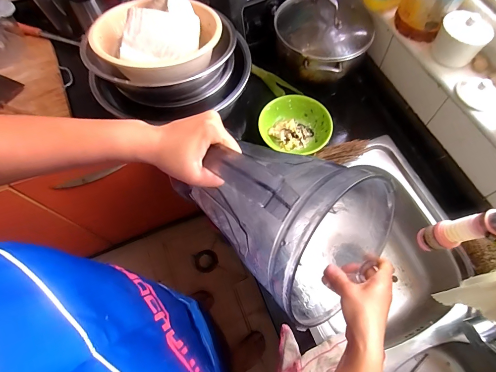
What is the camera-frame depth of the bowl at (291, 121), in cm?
71.0
